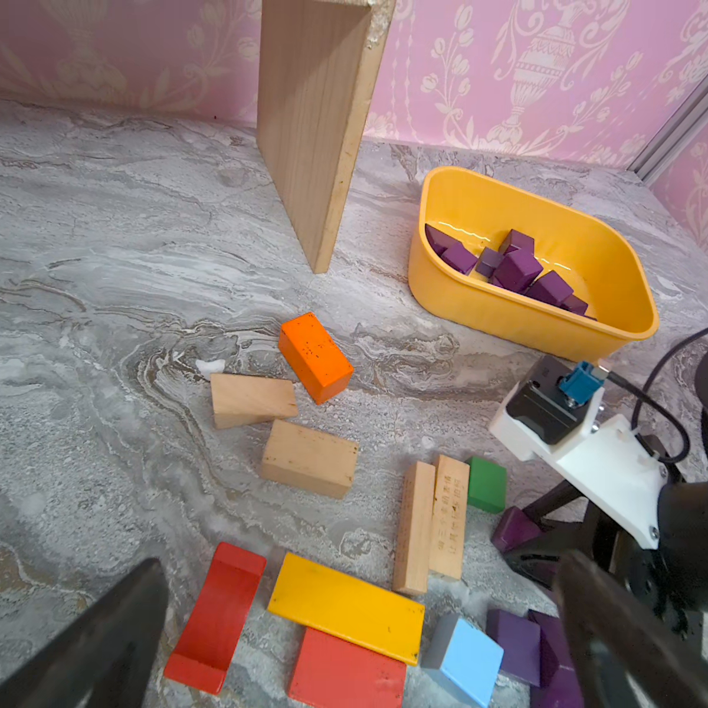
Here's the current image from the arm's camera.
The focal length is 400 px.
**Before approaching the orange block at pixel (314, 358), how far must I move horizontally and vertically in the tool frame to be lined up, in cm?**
Left 3.7 cm / down 5.3 cm

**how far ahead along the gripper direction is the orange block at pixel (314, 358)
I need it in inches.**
7.9 in

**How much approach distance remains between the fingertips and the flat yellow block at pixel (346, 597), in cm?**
8.4 cm

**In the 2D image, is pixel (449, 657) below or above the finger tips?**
Below

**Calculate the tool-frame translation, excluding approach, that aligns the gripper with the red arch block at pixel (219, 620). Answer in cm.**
Left 7.7 cm / down 13.1 cm

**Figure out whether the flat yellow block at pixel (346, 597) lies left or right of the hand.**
Left

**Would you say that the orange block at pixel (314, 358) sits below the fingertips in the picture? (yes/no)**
No

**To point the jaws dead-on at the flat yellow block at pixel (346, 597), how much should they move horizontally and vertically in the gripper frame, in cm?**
Left 1.0 cm / down 13.9 cm

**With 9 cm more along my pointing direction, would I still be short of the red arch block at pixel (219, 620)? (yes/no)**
No

